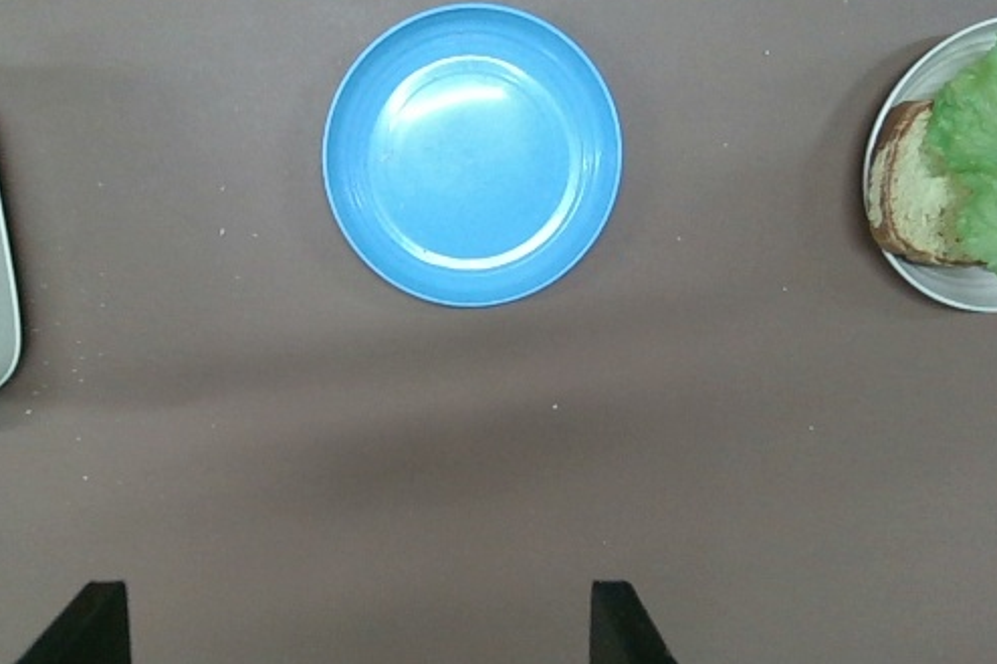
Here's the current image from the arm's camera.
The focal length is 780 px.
(1) If the right half of the photo were blacked out, could you still see the lettuce leaf?
Solution: no
(2) Which way should the wrist camera pan, right or left, to push the lettuce leaf out of the image soonest?
Solution: left
